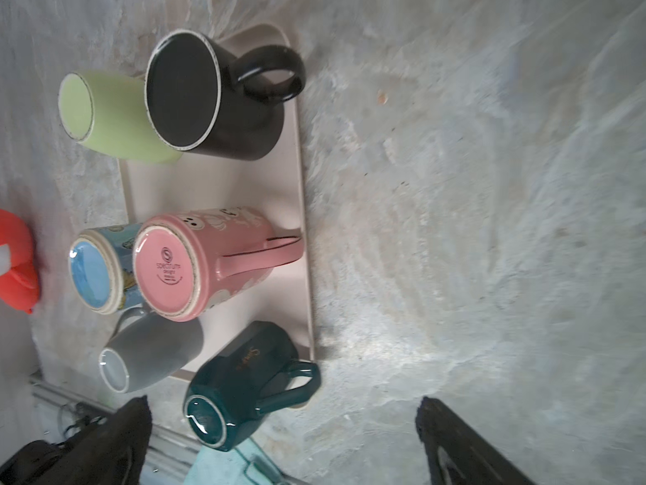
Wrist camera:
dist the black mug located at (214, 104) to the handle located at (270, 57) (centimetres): 5.1
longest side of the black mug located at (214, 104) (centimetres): 12.2
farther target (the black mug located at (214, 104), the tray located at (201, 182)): tray
